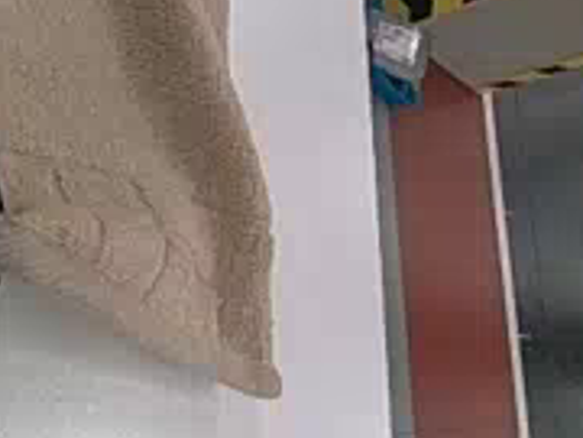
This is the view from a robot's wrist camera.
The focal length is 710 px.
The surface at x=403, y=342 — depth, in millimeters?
2113 mm
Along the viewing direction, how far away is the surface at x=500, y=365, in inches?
106.3 in
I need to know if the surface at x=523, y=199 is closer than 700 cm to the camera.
yep
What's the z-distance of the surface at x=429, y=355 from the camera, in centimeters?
223.2 cm
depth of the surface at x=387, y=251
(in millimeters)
2131 mm
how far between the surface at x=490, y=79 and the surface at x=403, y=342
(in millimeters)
1260 mm
